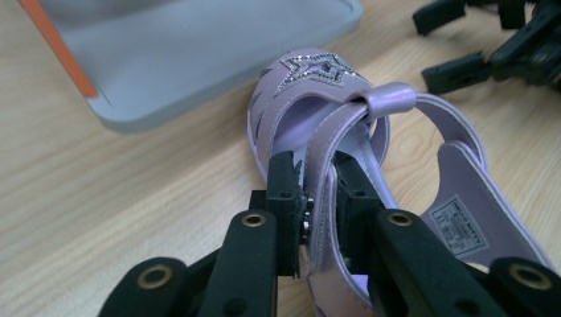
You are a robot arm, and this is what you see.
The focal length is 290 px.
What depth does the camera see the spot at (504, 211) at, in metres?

Looks like 0.085 metres.

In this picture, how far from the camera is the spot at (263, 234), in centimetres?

I'd estimate 6.5 centimetres.

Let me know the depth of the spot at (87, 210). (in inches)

Close to 5.8 inches.

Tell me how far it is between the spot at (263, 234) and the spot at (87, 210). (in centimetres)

~12.6 centimetres

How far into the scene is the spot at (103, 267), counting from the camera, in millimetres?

About 134 millimetres from the camera.

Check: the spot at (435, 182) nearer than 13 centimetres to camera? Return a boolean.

False

